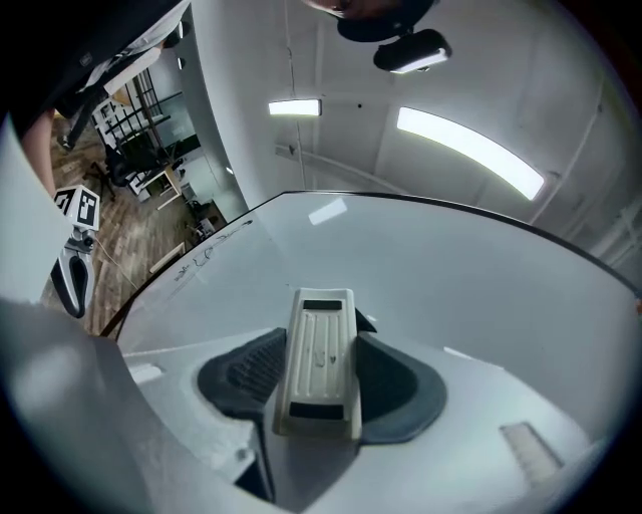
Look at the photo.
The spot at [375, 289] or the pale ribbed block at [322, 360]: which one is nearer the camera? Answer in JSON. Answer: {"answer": "pale ribbed block at [322, 360]"}
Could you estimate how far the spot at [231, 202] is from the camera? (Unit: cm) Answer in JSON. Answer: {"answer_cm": 491.1}
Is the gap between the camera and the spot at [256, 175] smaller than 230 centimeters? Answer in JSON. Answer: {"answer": false}
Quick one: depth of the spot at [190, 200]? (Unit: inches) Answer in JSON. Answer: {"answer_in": 166.9}
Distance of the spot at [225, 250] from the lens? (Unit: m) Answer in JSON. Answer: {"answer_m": 0.384}
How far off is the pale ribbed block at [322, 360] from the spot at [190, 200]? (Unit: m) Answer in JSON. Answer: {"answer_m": 6.551}
